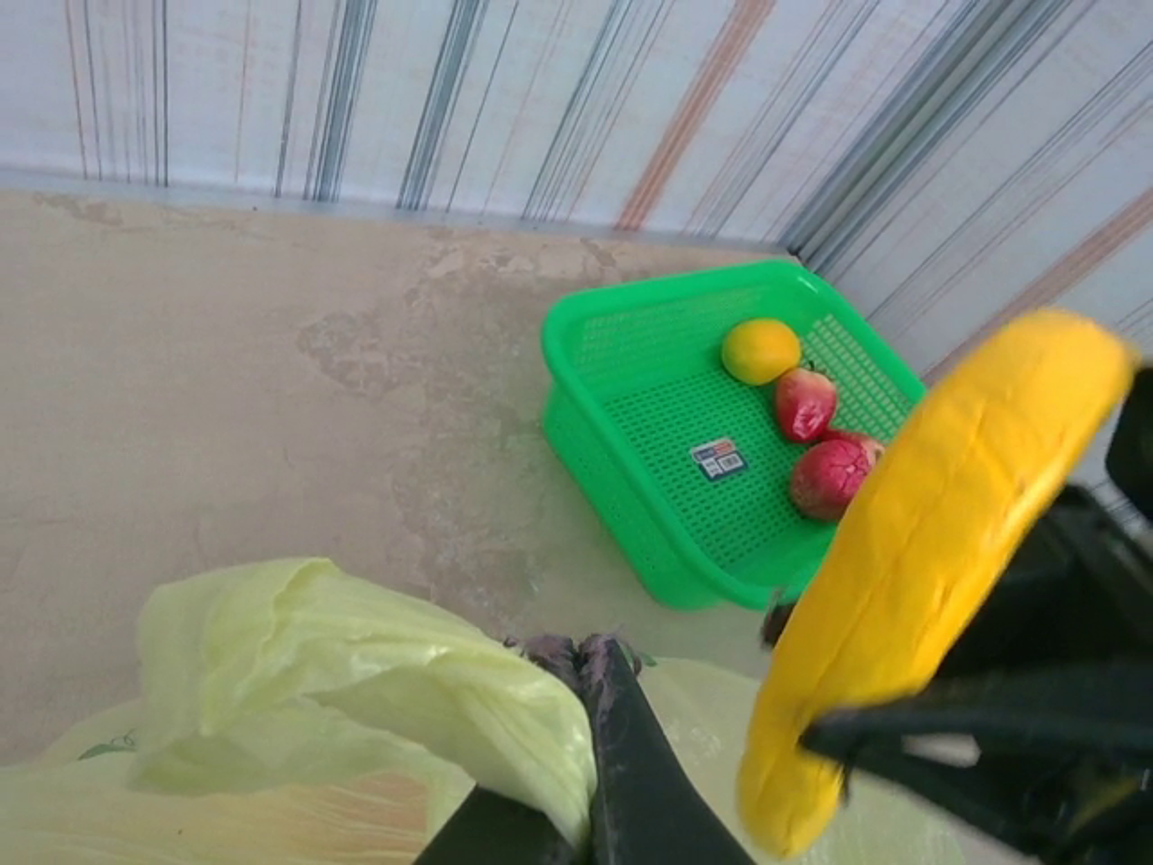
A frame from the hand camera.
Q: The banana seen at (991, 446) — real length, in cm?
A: 15.7 centimetres
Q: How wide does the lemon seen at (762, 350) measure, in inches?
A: 2.9 inches
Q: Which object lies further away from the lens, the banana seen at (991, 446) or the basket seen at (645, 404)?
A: the basket
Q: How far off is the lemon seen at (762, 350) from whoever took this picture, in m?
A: 0.669 metres
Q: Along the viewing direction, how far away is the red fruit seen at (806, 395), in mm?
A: 665 millimetres
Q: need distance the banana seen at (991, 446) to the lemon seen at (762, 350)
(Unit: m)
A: 0.534 metres
